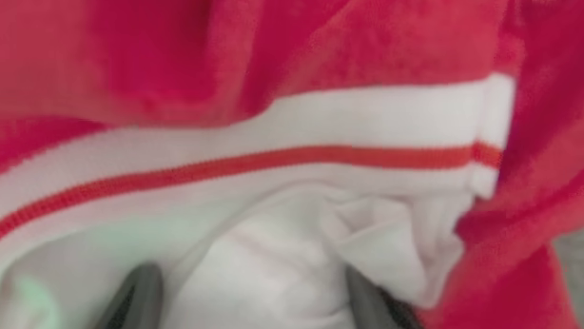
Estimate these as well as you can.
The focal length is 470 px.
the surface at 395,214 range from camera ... 8.8 centimeters
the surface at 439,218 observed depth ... 8.6 centimeters
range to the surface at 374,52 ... 8.1 centimeters
